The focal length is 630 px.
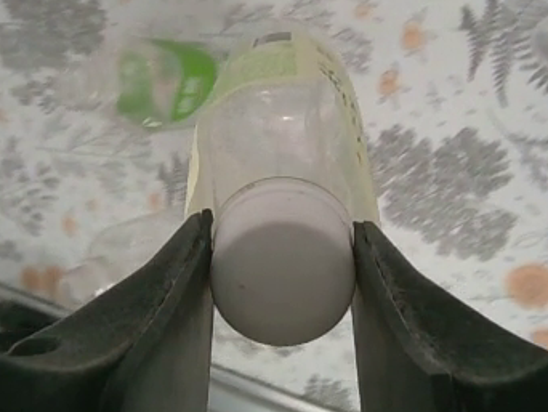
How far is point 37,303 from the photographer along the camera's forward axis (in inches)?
26.73

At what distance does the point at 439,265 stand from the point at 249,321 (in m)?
0.33

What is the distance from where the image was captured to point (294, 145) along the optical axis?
0.17 meters

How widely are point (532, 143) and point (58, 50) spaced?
435 mm

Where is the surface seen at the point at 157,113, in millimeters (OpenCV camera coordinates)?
(-77, -62, 416)

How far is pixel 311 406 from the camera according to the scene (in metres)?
0.52

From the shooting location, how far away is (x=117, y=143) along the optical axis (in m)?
0.58

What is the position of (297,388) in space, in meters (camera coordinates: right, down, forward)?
(0.019, 0.148, 0.527)

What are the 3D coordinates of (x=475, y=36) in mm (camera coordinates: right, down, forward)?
(132, -111, 401)

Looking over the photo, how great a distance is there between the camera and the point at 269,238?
138mm

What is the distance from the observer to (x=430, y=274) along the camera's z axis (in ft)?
1.48

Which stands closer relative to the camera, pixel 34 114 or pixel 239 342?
pixel 239 342

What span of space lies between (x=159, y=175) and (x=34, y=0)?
0.22 metres

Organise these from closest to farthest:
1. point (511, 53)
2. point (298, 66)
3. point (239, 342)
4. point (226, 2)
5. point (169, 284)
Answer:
point (169, 284)
point (298, 66)
point (511, 53)
point (226, 2)
point (239, 342)

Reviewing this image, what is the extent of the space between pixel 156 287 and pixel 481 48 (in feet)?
1.17

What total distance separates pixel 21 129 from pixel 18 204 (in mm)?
80

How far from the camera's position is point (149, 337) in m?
0.08

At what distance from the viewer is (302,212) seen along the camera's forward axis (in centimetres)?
13.9

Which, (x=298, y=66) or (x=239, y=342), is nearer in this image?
(x=298, y=66)

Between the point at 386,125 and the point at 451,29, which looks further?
the point at 386,125

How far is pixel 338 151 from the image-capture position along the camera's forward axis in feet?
0.57

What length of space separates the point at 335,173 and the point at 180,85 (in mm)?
266

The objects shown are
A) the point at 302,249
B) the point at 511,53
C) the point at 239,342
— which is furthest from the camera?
the point at 239,342
